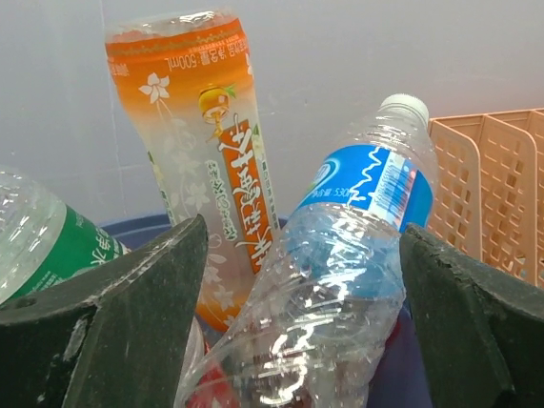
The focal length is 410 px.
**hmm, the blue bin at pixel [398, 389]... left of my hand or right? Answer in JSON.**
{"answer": "right"}

